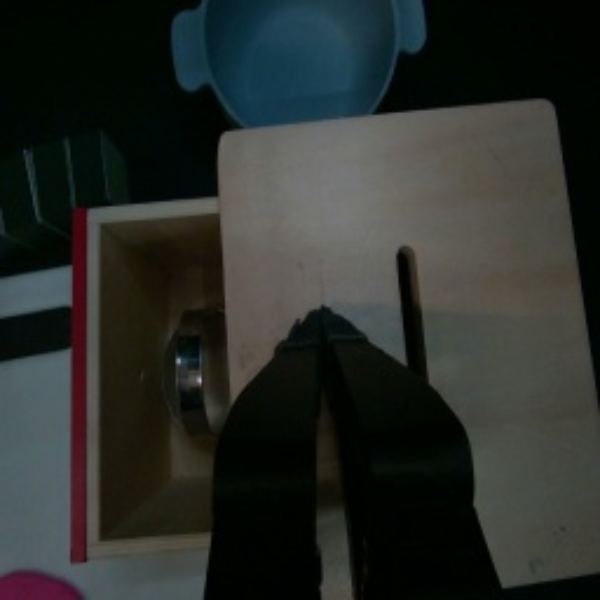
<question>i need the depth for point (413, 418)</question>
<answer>77 mm</answer>
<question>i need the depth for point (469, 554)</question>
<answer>64 mm</answer>
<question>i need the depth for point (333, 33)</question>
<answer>287 mm</answer>
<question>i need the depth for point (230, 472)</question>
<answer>71 mm</answer>
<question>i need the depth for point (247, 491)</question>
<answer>70 mm</answer>
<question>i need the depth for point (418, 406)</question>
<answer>80 mm</answer>
